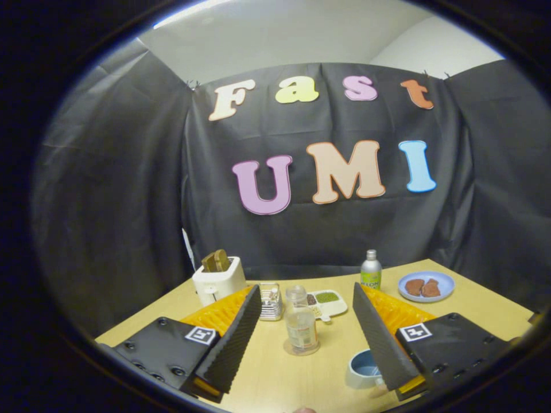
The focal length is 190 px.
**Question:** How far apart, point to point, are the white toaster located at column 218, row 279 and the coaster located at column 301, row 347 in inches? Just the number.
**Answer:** 11

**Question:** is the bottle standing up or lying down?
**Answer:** standing upright

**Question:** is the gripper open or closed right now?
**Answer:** the gripper is open, with a wide gap between its fingers.

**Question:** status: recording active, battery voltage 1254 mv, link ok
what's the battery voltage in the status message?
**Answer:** the battery voltage is 1254 mv.

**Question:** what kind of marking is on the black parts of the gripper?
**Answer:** each side has a square black and white marker on it.

